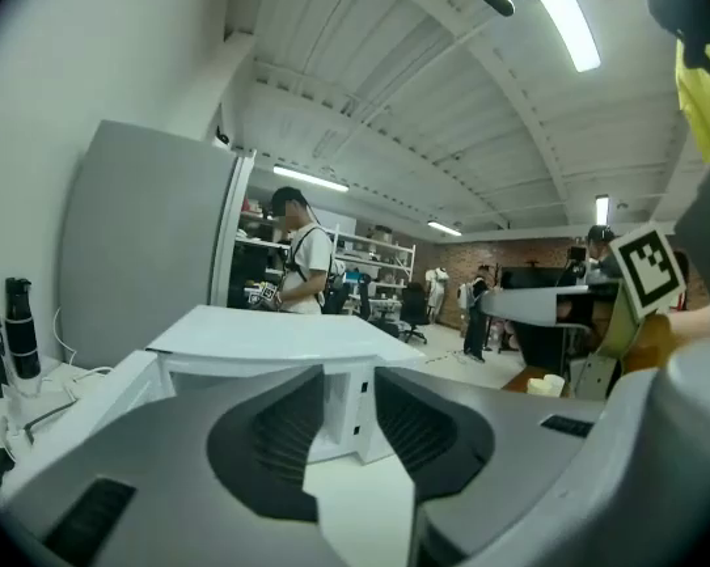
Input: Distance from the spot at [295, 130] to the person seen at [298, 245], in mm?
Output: 2111 mm
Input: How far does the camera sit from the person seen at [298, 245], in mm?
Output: 1163 mm
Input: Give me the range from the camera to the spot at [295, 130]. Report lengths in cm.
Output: 214.5 cm
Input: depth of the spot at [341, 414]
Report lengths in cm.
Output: 34.2 cm
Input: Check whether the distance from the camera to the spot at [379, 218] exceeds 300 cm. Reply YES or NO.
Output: YES
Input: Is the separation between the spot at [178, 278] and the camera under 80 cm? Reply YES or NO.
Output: YES
